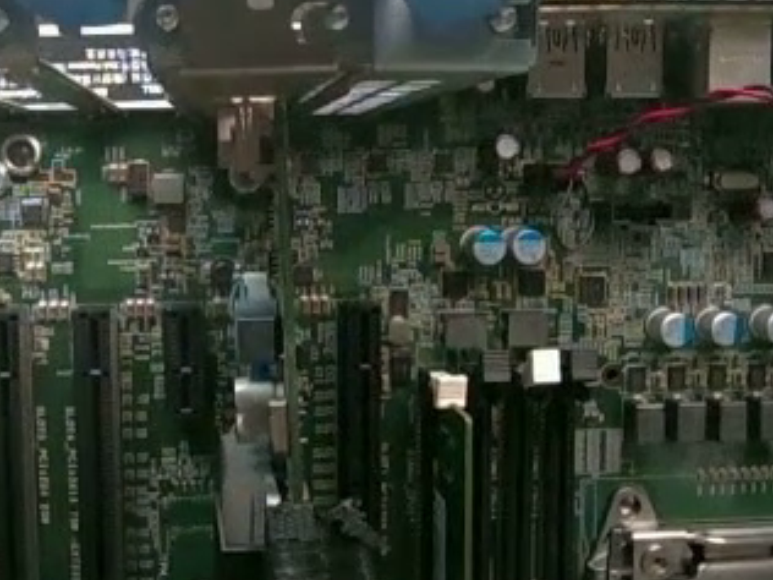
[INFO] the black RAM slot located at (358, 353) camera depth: 225mm.
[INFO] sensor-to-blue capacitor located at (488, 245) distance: 222mm.
